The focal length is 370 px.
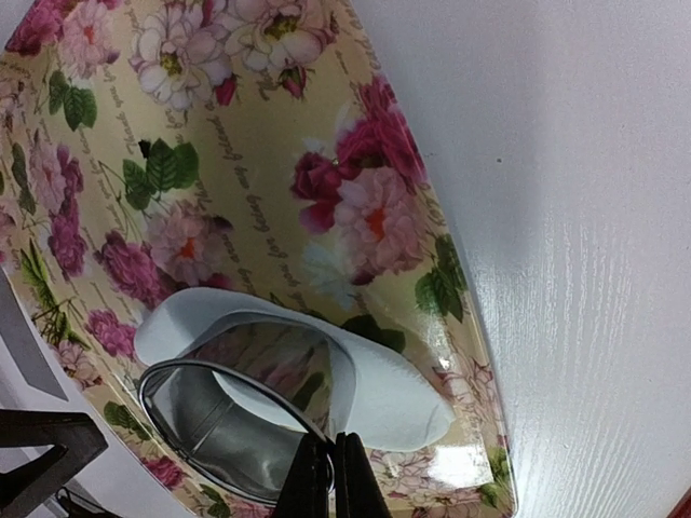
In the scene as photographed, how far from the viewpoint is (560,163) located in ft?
0.288

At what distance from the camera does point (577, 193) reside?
90mm

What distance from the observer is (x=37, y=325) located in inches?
6.27

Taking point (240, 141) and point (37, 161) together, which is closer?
point (240, 141)

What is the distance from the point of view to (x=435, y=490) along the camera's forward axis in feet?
0.504

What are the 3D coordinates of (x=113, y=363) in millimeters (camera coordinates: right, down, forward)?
(-119, 55, 169)

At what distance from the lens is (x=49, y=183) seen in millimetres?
130

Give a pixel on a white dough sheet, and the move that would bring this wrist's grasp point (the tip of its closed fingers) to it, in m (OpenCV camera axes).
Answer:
(432,394), offset (0.030, -0.005, 0.025)

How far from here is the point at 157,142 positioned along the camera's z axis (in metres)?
0.109

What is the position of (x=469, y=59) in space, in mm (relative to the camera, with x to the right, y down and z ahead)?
(34, -52, 83)

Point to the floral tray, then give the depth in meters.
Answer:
[228, 162], 0.107 meters

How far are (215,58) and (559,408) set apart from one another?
6.79 inches

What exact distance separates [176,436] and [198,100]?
0.351ft

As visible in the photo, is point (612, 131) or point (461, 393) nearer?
point (612, 131)

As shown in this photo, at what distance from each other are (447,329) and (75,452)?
0.428ft

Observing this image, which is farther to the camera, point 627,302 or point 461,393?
point 461,393

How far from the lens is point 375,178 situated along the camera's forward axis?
0.330ft

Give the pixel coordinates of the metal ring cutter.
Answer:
(217, 433)

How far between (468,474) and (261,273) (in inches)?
5.07

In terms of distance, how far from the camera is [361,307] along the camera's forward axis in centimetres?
11.8
